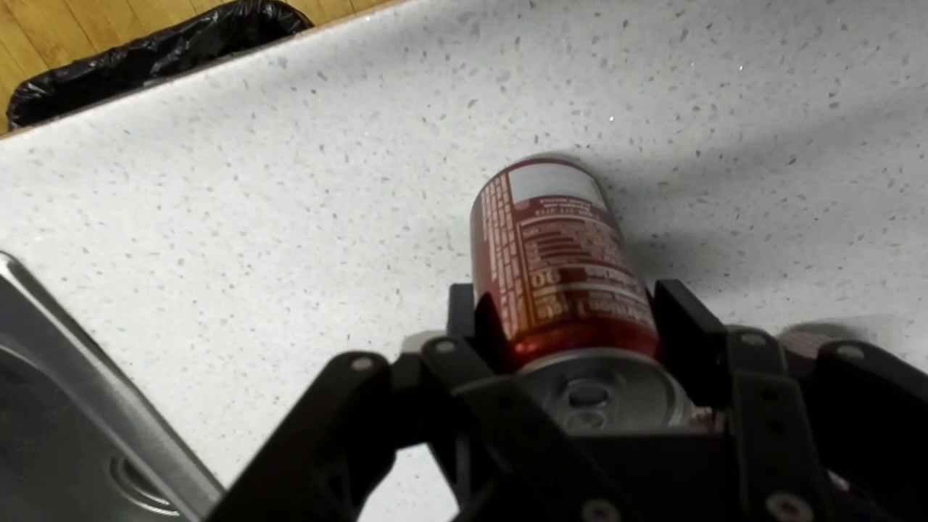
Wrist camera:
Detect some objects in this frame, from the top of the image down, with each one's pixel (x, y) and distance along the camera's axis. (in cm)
1. black trash bin: [241, 25], 56.3 cm
2. stainless steel sink: [78, 441], 53.2 cm

